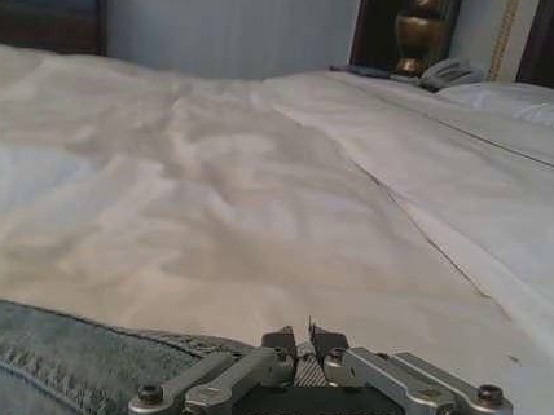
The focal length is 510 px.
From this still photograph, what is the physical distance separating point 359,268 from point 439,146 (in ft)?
0.985

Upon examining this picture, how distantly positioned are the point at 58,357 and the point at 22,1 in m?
2.876

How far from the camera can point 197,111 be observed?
0.978m

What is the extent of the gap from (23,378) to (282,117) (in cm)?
87.9

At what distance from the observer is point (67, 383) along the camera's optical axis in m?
0.205

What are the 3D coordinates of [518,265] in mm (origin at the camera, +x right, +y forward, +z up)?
(195, 406, -47)

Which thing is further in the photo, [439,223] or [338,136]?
[338,136]

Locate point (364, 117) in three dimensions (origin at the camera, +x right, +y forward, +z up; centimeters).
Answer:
(14.0, 81.7, 14.4)

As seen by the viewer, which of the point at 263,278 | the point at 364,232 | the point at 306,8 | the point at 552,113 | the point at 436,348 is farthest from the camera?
the point at 306,8

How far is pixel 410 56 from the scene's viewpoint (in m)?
2.291

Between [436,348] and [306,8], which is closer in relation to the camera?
[436,348]

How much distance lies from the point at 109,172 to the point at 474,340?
39.1 cm

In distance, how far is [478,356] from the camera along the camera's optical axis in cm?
31.5

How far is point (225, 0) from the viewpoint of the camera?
3263 millimetres

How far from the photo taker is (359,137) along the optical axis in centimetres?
74.9

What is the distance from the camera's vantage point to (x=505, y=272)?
15.93 inches

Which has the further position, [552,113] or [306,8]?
[306,8]

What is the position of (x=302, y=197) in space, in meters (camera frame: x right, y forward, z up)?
(0.026, 0.533, 0.010)

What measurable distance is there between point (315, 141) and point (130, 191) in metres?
0.332

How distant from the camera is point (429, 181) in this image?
1.891 ft

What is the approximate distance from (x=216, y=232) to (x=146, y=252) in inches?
2.80

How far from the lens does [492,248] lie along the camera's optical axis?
43.6 cm

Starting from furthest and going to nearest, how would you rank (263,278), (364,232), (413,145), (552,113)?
(552,113)
(413,145)
(364,232)
(263,278)
